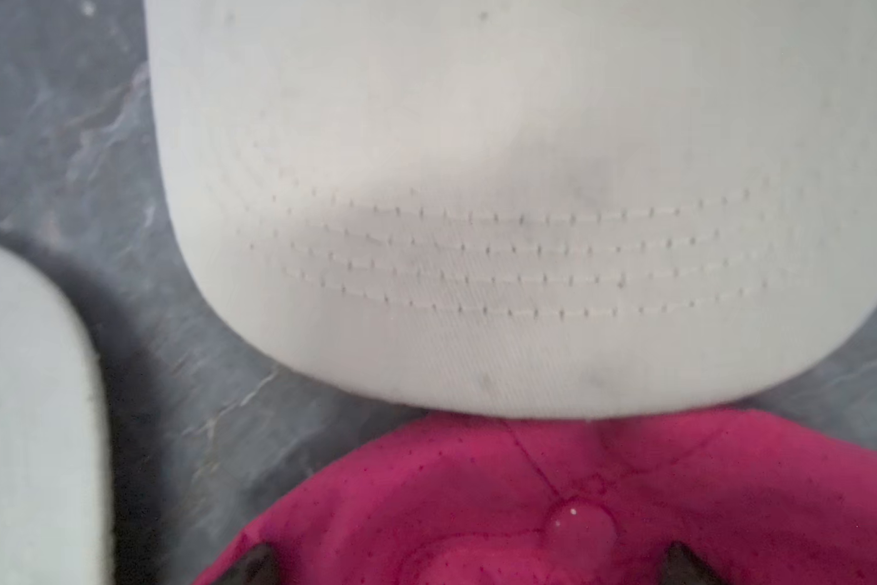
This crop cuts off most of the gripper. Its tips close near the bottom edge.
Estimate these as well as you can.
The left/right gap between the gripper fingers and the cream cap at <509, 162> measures 0.009 m to the right.
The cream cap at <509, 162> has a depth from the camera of 0.086 m.
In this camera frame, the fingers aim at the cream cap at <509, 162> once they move up.
